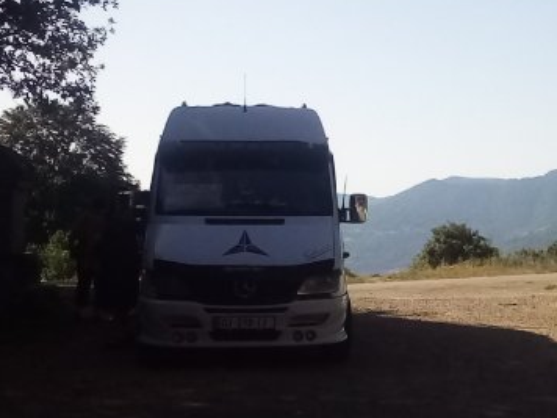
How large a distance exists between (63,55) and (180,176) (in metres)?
10.4

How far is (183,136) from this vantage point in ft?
48.1

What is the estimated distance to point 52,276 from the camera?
1371 inches

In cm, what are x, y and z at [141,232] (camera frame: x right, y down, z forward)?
(-150, 26, 1511)

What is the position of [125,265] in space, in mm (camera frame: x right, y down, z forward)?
(-1913, 707, 17361)

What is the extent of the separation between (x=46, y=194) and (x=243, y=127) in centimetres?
2557

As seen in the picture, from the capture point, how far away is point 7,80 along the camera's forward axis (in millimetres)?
23995

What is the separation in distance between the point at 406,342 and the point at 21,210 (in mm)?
6876

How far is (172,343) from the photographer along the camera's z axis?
43.9 feet

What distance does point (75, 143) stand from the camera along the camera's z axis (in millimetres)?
42239

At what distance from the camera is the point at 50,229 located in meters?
39.0

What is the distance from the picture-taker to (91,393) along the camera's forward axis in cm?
1177

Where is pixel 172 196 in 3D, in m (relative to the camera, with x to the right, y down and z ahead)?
(-1.09, -0.13, 14.24)

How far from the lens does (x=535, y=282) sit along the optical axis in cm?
3477

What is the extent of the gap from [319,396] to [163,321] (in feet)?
8.37

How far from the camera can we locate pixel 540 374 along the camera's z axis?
1287 centimetres

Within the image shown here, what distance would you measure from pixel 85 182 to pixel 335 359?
26.0m

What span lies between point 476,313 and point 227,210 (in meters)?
9.22
